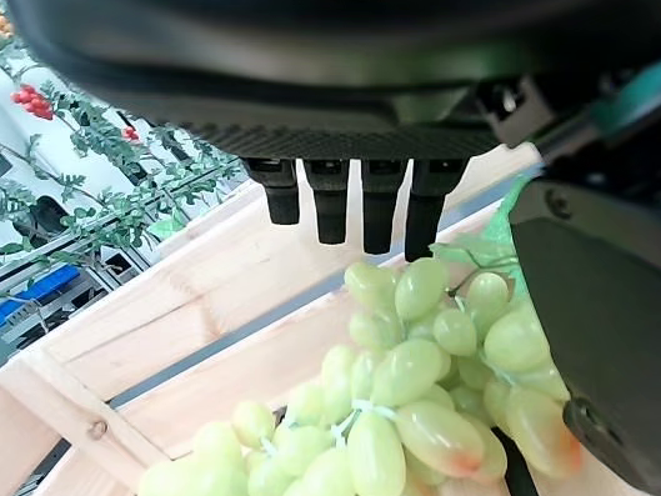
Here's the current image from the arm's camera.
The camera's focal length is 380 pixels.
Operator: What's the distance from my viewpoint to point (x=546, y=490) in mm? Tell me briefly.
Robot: It's about 108 millimeters away.
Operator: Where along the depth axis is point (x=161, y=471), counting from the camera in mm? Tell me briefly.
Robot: I'd say 173 millimeters.
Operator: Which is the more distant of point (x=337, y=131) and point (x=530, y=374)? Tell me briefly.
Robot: point (x=530, y=374)
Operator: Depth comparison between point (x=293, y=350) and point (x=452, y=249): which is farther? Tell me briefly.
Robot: Point (x=293, y=350) is further away.
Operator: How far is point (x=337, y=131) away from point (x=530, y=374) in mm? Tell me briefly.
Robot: They're about 102 millimeters apart.
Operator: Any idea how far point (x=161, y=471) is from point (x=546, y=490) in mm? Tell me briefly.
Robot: Somewhere around 162 millimeters.
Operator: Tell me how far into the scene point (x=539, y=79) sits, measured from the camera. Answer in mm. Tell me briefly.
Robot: I'd estimate 51 millimeters.
